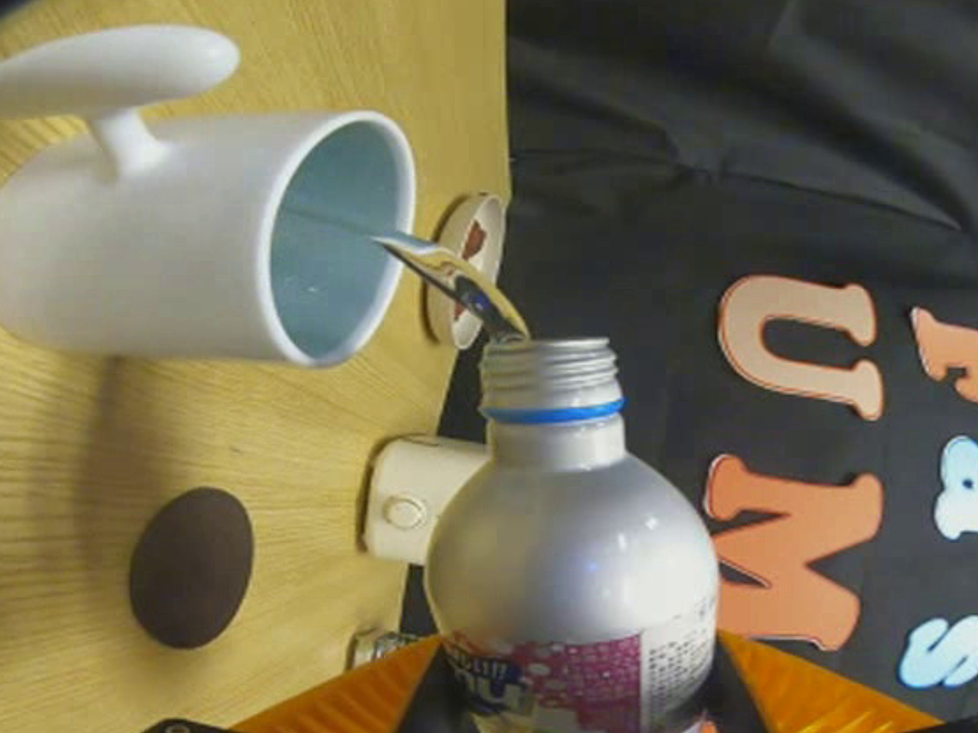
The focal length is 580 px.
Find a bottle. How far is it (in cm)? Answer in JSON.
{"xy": [573, 559], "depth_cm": 10.1}
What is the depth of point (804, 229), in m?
0.910
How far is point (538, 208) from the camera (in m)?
0.897
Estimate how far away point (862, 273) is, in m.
0.908
